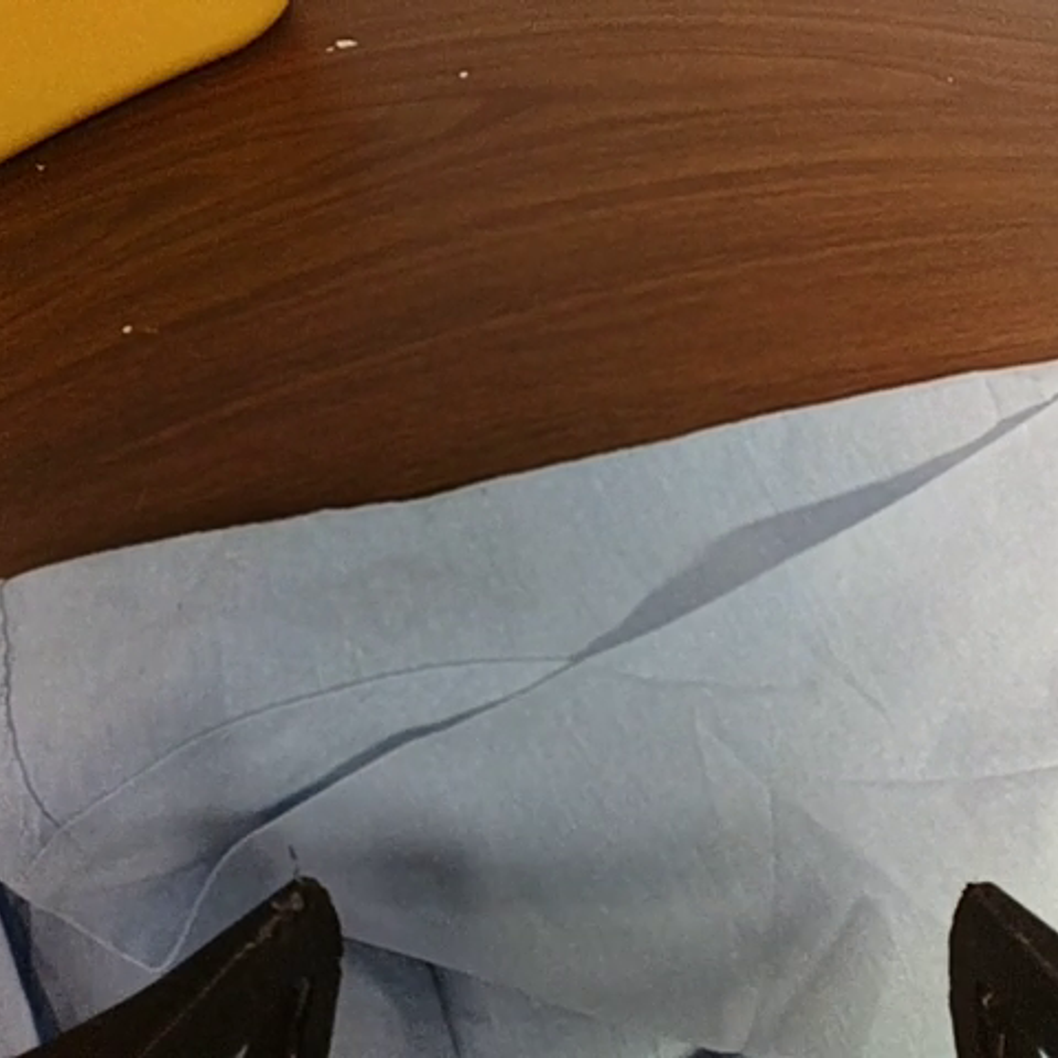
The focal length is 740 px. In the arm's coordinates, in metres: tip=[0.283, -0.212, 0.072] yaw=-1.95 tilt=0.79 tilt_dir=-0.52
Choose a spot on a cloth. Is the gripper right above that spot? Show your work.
Cloth: at (644, 748)
Going straight down, the gripper lands at: (613, 903)
Offset right in the picture ~ 0.006 m
Offset up in the picture ~ 0.031 m
Picture right, in the arm's axes = (cos(yaw), sin(yaw)) = (cos(-1.95), sin(-1.95)) = (-0.370, -0.929)
Picture up, in the arm's axes = (-sin(yaw), cos(yaw)) = (0.929, -0.370)
Move = offset right * picture right + offset up * picture up = 0.006 * (-0.370, -0.929) + 0.031 * (0.929, -0.370) = (0.027, -0.017) m
Goal = tip + move = (0.283, -0.212) + (0.027, -0.017) = (0.310, -0.229) m
Length of the move = sqrt(0.027**2 + (-0.017)**2) = 0.032 m
Lined up (within 0.02 m)? 0.032 >= 0.02, so no
